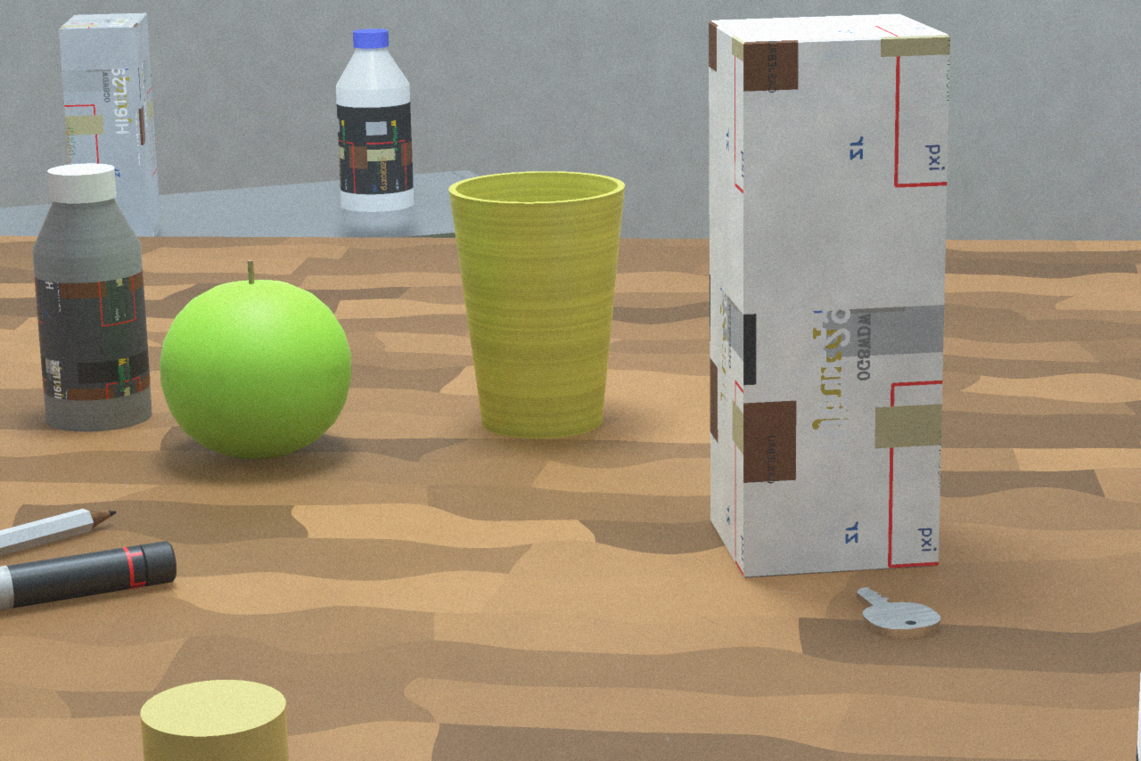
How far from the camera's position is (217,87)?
4.669 metres

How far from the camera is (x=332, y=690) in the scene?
792 millimetres

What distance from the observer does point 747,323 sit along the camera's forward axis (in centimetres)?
86.4

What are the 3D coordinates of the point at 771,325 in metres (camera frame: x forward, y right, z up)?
(0.865, 0.073, 0.020)

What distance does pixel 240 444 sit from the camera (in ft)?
3.357

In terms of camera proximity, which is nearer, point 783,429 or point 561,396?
point 783,429

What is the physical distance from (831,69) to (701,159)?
344.4cm

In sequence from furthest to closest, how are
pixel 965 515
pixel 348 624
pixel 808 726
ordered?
pixel 965 515 > pixel 348 624 > pixel 808 726

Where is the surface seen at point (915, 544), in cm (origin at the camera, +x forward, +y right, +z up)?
(89.4, 12.9, -6.2)

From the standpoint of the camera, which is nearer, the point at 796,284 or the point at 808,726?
the point at 808,726

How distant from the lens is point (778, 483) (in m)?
0.881

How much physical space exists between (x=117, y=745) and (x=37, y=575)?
13.6cm

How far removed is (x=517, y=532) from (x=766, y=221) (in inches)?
6.86

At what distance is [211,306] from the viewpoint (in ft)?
3.355

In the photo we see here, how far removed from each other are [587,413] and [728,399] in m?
0.185

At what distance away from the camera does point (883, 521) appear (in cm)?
89.0

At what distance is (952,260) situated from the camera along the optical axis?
55.77 inches

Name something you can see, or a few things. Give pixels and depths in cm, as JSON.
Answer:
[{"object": "cup", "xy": [539, 296], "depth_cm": 104.8}, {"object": "box", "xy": [827, 290], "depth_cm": 86.4}]
